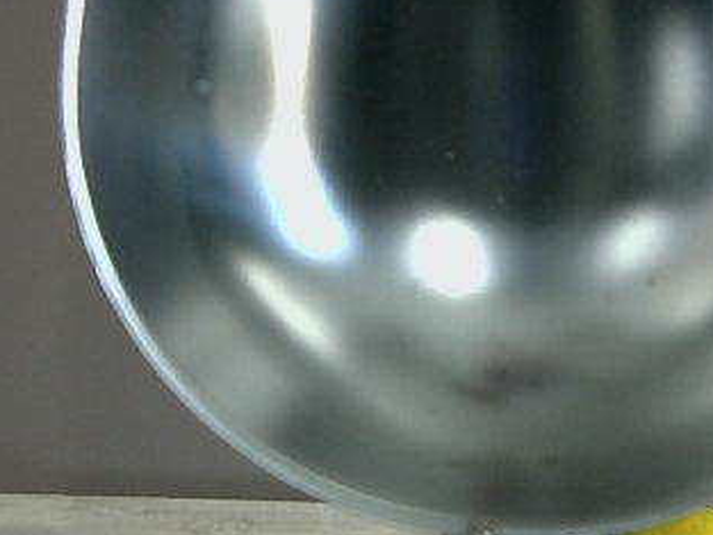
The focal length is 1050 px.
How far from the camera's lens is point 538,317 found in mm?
120

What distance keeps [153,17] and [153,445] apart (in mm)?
267

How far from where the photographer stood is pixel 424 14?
129mm

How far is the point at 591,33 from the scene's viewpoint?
0.420ft

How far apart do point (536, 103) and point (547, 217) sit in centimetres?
1.4

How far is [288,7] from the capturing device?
0.422 feet

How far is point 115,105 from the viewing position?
117 mm

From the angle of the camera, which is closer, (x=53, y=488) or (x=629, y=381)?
(x=629, y=381)

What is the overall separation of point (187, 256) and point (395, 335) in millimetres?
25

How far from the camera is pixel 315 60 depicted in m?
0.128

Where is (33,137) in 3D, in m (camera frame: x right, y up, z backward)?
(-0.100, 0.040, -0.331)

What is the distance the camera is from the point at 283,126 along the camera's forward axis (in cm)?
12.7

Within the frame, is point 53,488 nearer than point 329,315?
No

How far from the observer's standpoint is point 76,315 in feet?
1.153

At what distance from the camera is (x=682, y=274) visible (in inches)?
4.75

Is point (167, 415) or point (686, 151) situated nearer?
point (686, 151)

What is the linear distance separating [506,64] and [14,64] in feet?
0.760

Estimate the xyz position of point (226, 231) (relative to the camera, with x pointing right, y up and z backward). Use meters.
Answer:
(-0.015, 0.004, -0.122)

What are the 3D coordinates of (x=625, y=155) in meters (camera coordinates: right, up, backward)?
(0.033, 0.014, -0.126)

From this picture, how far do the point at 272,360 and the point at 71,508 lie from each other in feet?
0.891
